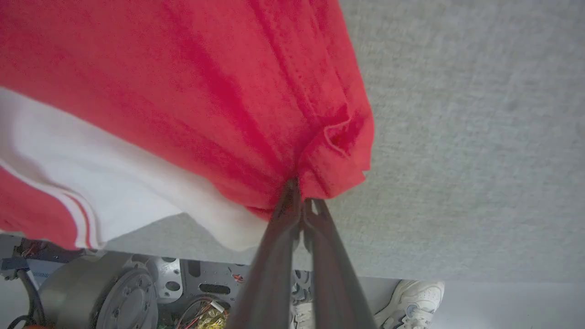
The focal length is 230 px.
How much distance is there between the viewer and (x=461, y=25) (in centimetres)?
8.0

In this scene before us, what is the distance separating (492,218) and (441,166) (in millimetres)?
46

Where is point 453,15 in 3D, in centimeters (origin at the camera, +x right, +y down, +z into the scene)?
(5.8, -5.4, 7.9)

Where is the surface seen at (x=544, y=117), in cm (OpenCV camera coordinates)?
(10.9, -2.0, 9.2)

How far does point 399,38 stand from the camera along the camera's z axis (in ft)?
0.271

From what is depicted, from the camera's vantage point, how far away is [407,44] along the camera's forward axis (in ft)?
0.274

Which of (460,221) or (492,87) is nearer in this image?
(492,87)

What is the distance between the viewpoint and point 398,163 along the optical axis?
0.105 m

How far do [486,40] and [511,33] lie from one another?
0.034 ft

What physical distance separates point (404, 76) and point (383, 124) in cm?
2.1

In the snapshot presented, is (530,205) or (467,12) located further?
(530,205)

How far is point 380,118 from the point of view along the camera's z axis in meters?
0.097

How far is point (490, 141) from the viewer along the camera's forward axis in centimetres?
9.9

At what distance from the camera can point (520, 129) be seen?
9.6 cm

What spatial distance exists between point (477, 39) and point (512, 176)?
68 mm

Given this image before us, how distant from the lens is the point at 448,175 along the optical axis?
107mm

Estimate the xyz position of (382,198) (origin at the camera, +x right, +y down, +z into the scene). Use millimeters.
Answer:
(45, 17, 112)

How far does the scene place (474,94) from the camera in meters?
0.091

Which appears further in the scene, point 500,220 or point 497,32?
point 500,220

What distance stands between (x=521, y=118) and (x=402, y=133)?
5.2 cm
